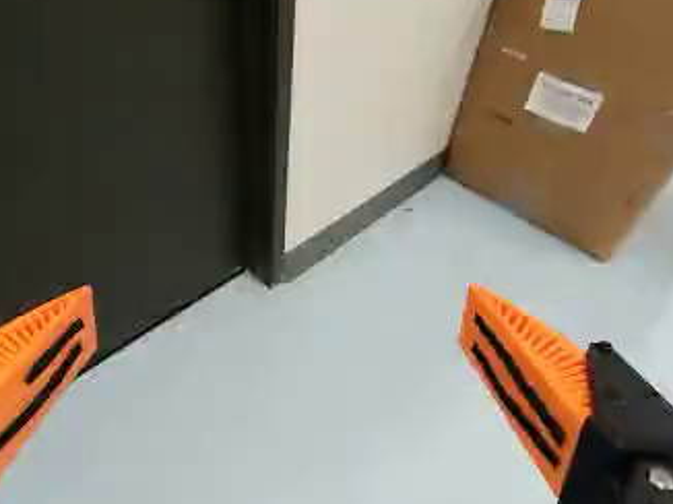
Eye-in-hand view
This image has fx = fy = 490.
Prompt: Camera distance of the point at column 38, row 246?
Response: 30.3 inches

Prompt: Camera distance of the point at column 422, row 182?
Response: 59.8 inches

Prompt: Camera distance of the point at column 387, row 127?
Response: 47.1 inches

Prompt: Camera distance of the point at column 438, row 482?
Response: 38.4 inches

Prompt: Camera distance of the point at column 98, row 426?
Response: 37.3 inches

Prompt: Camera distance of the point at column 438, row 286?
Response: 50.6 inches

